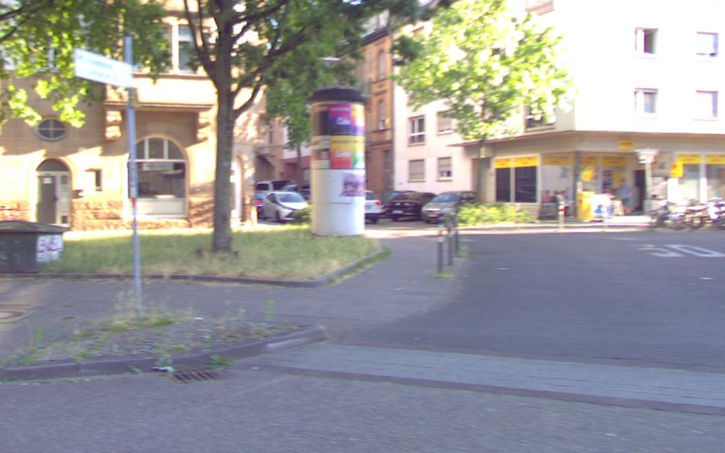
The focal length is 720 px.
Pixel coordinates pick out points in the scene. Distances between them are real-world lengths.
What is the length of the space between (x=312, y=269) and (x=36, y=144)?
56.6 feet

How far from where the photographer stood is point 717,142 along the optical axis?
38.0 metres

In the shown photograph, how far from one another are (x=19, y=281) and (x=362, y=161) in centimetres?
1044

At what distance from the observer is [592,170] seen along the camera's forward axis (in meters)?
35.1

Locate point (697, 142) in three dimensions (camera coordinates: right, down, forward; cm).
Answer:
(1592, -399, 3748)

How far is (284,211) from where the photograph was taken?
33073 mm

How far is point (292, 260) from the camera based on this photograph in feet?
43.6

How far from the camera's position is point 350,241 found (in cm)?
1781

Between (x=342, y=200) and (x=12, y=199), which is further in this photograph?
(x=12, y=199)

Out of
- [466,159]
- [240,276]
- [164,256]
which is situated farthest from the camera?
[466,159]

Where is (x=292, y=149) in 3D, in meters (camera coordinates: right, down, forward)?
(-5.56, -5.95, 56.82)

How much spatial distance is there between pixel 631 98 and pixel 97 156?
2462 centimetres

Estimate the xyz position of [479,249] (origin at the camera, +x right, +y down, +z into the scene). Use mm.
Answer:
(3069, 578, 20016)

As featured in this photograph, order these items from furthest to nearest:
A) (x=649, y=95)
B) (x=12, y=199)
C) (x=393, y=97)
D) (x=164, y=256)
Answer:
(x=393, y=97)
(x=649, y=95)
(x=12, y=199)
(x=164, y=256)

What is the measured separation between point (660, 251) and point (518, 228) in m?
10.9

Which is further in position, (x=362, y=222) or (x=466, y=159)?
(x=466, y=159)

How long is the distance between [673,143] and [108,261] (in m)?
31.5

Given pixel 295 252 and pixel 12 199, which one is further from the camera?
pixel 12 199

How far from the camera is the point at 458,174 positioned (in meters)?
43.3

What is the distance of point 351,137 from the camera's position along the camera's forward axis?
19075 millimetres

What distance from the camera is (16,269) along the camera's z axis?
11.3m

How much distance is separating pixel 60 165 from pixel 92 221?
2.30 m

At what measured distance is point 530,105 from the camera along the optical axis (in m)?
31.1
